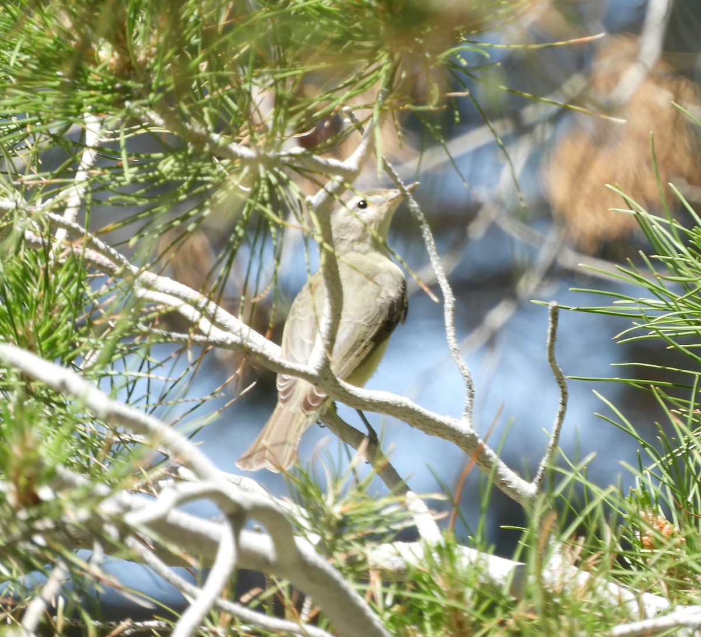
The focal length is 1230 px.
What distance is the twig at (273,360) from the camera at?

Estimated at 36 cm.

